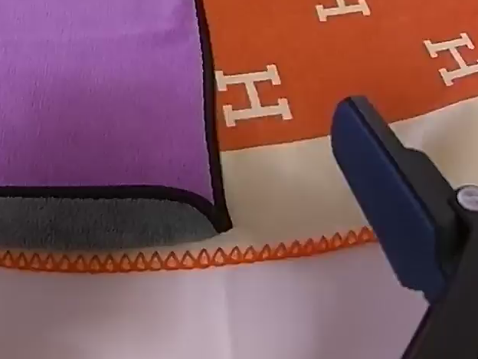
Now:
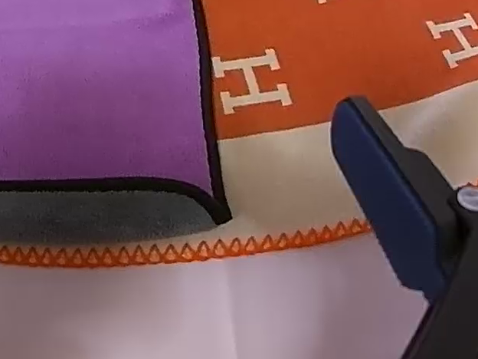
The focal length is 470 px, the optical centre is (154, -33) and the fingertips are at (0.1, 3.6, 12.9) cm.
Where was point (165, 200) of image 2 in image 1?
[167, 208]
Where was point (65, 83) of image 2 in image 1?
[69, 94]
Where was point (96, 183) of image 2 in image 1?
[99, 191]
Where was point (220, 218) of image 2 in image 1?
[221, 226]
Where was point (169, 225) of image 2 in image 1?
[170, 233]
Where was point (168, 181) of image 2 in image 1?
[171, 190]
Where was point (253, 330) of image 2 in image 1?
[250, 337]
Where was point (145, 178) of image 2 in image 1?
[148, 186]
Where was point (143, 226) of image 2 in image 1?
[145, 234]
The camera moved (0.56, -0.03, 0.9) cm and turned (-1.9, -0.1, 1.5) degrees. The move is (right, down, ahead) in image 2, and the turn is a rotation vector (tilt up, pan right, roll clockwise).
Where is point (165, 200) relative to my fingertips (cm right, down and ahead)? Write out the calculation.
Same point in image 1: (167, 208)
Lens distortion: too large to triangulate
Depth: about 23.9 cm
Right of the camera: about 0.6 cm
Down from the camera: about 12.9 cm
Offset = (right, down, depth) - fingertips = (0.6, 12.9, 23.9) - (0.1, 3.6, 12.9) = (0.5, 9.3, 11.0) cm
Would the fingertips close on that exact spot? no
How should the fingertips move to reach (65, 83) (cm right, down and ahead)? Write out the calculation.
Same point in image 1: (69, 94)
Lens distortion: small
Without the rotation = (69, 94) rotated by (1.9, 0.1, -1.5) degrees = (74, 80)
Parallax in x = 74 - 65 = 9 px, too small to triangulate
Depth: about 31.8 cm
Right of the camera: about -6.2 cm
Down from the camera: about 8.1 cm
Offset = (right, down, depth) - fingertips = (-6.2, 8.1, 31.8) - (0.1, 3.6, 12.9) = (-6.3, 4.5, 18.9) cm
Would the fingertips close on that exact spot? no
